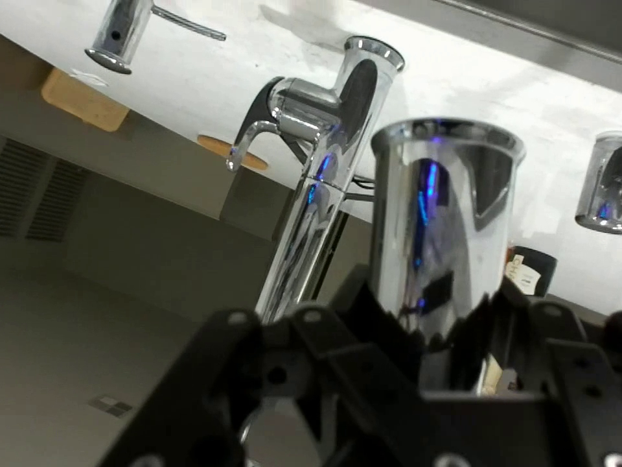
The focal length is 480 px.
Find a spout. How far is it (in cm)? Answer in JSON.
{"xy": [446, 159], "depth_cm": 13.2}
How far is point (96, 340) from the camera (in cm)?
502.8
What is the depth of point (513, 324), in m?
0.14
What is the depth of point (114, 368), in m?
4.53
